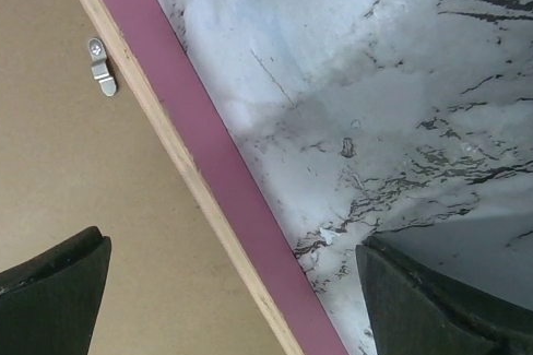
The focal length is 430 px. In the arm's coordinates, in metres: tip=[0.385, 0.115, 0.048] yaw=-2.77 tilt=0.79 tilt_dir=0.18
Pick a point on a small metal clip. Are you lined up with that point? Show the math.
Small metal clip: at (98, 67)
Going straight down, the gripper lands at: (294, 199)
Error right in the picture ~ -0.101 m
Error up in the picture ~ 0.029 m
Picture right, in the arm's axes = (cos(yaw), sin(yaw)) = (cos(-2.77), sin(-2.77)) = (-0.932, -0.363)
Picture up, in the arm's axes = (-sin(yaw), cos(yaw)) = (0.363, -0.932)
Move = error right * picture right + error up * picture up = -0.101 * (-0.932, -0.363) + 0.029 * (0.363, -0.932) = (0.105, 0.010) m
Goal = tip + move = (0.385, 0.115) + (0.105, 0.010) = (0.490, 0.125) m
Length of the move = sqrt(0.105**2 + 0.010**2) = 0.105 m
Lined up (within 0.02 m)? 0.105 >= 0.02, so no
